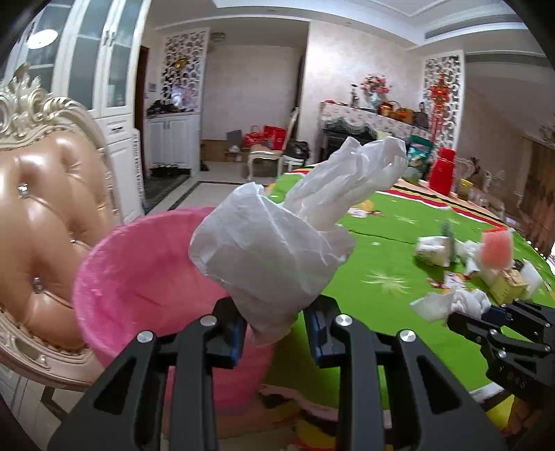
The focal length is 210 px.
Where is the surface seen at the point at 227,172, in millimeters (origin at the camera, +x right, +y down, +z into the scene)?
(-816, -919, 3363)

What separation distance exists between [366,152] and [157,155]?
351.7 cm

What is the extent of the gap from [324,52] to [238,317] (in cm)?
317.2

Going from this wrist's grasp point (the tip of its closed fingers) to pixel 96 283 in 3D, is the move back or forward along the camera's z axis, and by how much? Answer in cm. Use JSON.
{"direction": "forward", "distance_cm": 4.6}

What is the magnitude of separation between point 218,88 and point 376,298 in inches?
167.61

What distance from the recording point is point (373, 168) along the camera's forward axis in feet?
0.334

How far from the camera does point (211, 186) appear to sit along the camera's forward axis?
9.037ft

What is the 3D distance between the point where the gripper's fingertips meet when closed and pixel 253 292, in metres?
0.047

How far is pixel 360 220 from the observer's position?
430 mm

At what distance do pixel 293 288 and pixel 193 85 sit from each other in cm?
357.3

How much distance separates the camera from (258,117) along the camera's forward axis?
3529 mm

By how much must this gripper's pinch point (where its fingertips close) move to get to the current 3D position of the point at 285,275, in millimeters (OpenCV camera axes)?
(3, -16, -47)

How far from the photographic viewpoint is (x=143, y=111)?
93.77 inches

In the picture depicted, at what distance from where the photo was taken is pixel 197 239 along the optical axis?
86mm

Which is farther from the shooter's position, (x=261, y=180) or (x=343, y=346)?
(x=261, y=180)

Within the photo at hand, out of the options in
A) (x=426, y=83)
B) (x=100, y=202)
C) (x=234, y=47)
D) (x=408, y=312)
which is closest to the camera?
(x=408, y=312)

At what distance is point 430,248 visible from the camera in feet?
0.944

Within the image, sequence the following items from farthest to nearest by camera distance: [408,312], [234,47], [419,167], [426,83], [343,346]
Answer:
[234,47] > [426,83] > [419,167] > [408,312] > [343,346]

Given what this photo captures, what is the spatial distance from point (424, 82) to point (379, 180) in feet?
11.831

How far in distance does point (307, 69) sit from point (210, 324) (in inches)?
120.63

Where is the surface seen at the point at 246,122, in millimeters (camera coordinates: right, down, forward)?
(-570, -1962, 3605)

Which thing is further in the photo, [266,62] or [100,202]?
[266,62]

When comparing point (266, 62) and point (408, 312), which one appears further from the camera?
point (266, 62)

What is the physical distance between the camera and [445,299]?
4.90 inches

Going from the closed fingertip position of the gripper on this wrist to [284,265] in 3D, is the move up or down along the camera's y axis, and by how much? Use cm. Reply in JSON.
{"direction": "up", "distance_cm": 2.0}

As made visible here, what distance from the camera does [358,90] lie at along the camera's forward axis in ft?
7.534

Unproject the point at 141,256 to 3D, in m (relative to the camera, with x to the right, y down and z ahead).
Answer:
(-0.205, 0.043, 0.273)
